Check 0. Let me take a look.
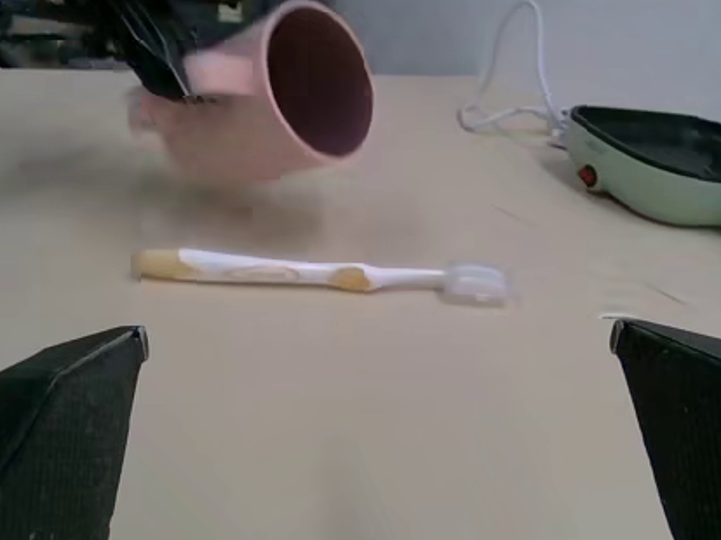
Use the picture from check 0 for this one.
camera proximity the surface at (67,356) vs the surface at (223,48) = The surface at (67,356)
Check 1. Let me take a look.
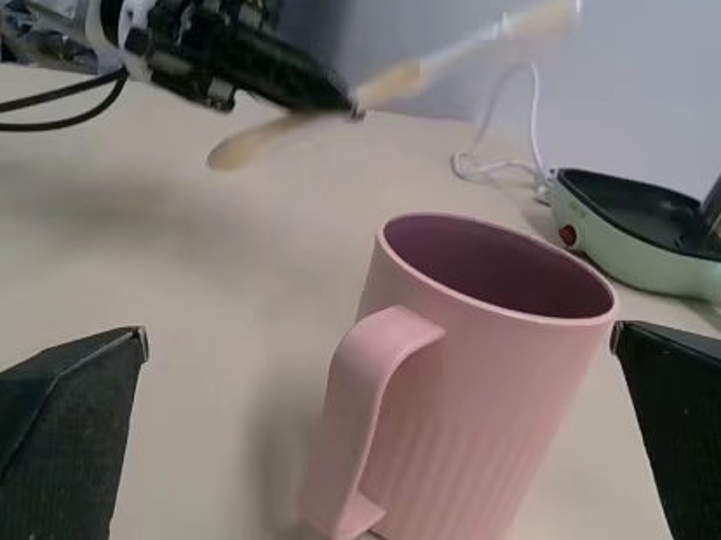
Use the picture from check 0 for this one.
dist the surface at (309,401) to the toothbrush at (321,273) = 9.4 centimeters
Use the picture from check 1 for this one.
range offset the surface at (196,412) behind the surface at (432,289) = 7.7 centimeters
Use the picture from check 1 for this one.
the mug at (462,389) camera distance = 20.2 centimeters
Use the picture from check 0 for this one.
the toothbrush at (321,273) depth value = 34.1 centimeters
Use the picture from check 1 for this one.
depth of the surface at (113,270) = 35.9 centimeters
